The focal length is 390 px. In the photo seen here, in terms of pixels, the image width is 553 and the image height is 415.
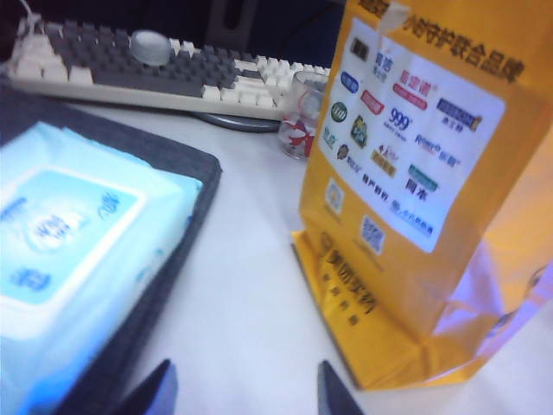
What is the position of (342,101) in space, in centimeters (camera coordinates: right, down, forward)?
(3.6, -6.6, 24.1)

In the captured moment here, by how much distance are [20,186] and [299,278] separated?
202 millimetres

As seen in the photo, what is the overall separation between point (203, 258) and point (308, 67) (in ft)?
1.326

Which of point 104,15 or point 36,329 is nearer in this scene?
point 36,329

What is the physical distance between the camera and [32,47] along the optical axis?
435 millimetres

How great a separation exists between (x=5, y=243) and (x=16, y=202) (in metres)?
0.032

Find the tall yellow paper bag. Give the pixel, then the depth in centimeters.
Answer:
[413, 203], 19.5 centimeters

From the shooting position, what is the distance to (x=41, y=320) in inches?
6.38

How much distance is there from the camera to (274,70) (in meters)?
0.586

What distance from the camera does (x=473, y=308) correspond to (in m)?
0.197

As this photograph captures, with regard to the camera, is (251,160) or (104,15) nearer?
(251,160)

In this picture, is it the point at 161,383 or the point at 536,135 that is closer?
the point at 161,383

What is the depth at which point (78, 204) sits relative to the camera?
0.729 feet

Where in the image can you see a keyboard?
[147, 69]

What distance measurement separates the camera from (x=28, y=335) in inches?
6.13

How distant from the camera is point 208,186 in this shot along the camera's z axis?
1.176 ft

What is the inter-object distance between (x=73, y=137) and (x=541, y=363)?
0.396m

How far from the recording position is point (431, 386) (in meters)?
0.268

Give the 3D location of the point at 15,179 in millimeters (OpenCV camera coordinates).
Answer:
(-152, -17, 223)
